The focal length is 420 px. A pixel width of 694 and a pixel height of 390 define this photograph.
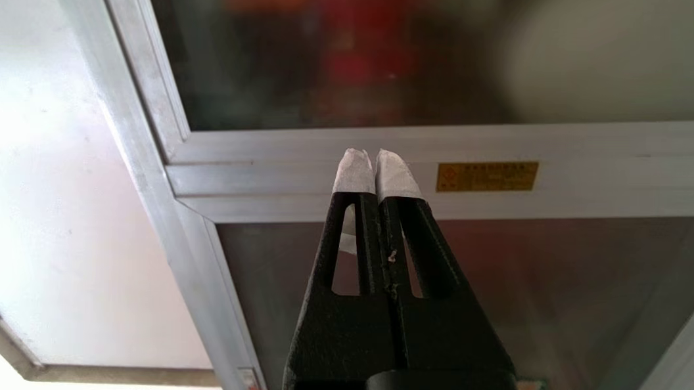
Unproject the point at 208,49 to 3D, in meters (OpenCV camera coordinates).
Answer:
(-0.113, -0.118, 0.340)

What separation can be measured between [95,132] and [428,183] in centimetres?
52.4

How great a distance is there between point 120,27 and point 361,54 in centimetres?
19.0

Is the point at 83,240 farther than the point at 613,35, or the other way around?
the point at 83,240

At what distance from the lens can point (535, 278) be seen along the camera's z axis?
48.8 cm

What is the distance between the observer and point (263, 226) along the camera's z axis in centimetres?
45.1

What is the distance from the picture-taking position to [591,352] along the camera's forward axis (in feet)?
1.895

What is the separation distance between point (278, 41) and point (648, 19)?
278 mm

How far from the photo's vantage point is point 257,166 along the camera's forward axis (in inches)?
15.97

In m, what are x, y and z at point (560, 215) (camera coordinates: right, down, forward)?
(0.211, 0.020, 0.424)

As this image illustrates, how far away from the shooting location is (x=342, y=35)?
0.331m

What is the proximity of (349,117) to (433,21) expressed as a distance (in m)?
0.106

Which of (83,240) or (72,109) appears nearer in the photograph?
(72,109)

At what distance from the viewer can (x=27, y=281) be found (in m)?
0.866

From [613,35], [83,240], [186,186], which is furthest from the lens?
[83,240]

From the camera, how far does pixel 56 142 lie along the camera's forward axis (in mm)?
652

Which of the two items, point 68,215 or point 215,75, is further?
point 68,215

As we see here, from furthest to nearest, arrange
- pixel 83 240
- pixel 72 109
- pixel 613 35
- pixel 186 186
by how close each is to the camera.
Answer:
pixel 83 240
pixel 72 109
pixel 186 186
pixel 613 35

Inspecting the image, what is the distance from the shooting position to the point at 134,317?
0.925m

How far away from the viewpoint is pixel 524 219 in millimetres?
434

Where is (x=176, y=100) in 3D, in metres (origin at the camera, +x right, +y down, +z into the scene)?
(-0.149, -0.082, 0.365)

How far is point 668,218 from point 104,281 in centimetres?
93.1

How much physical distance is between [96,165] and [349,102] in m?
0.512
